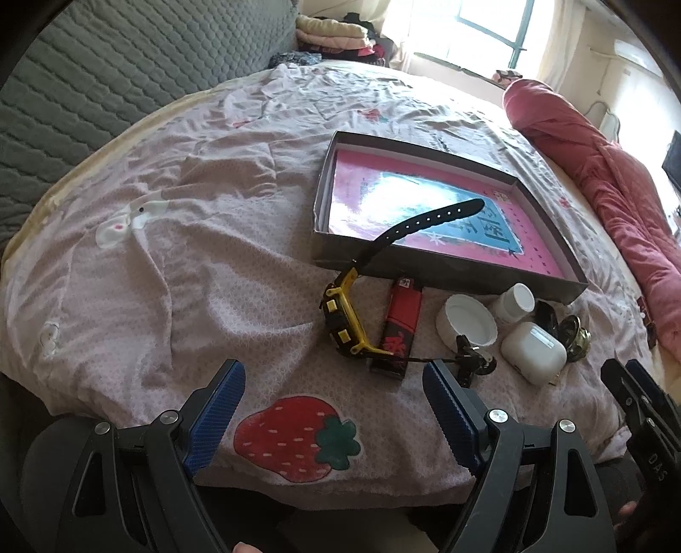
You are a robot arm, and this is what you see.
Would you say the surface at [326, 437] is behind the red lighter near [400, 323], depth-wise, from the camera's view?
no

From the camera, how far is the white earbud case near [534, 353]? Tell me briefly.
Looks like 16.0 centimeters.

Roughly how far is the white lid near [468, 326] from the white earbud case near [534, 353] in the actual scene? Tell me briefly.
Around 6.5 centimeters, point to point.

Compare the depth of the yellow watch near [343, 317] and the white lid near [468, 326]. Which is farther? Tell me briefly.
The white lid, it's more distant.

Depth ordering question: the surface at [419, 162] in front of the small white bottle near [517, 298] relative to the camera?
no

I need to know if the surface at [319, 323] is closer than 7 centimeters to the camera.
no

Give the 3D distance separating the surface at [326, 437] and the yellow watch near [343, 317]. Tell me briefly.
That's roughly 7.2 centimeters.

